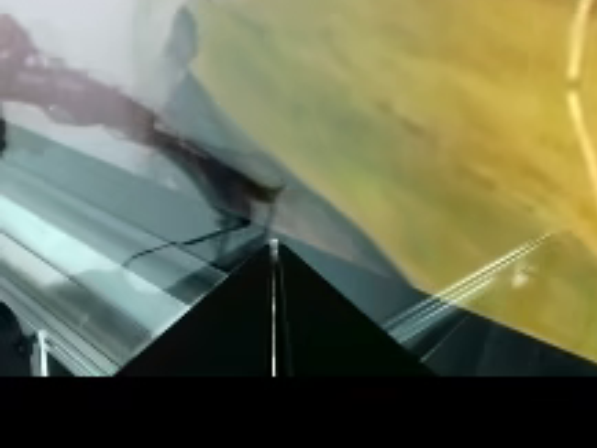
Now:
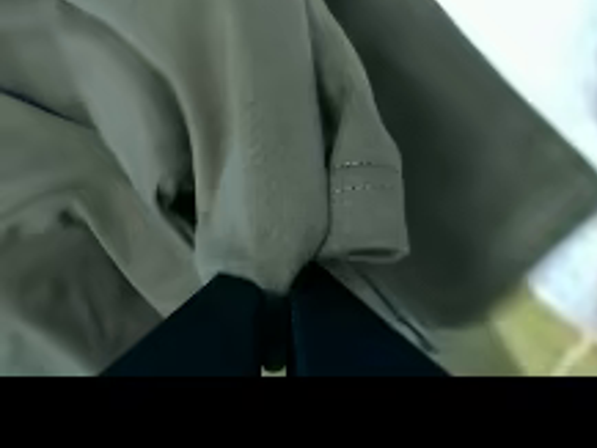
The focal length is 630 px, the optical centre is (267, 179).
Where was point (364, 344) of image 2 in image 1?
on the gripper
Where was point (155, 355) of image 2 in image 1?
on the gripper
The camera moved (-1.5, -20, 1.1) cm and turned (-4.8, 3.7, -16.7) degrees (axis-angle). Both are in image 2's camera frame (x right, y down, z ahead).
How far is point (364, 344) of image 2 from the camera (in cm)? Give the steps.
In image 1: it moves with the camera, so can't triangulate
Depth by eye: about 13.1 cm
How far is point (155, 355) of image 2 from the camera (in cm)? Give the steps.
In image 1: it moves with the camera, so can't triangulate
Depth by eye: about 12.9 cm
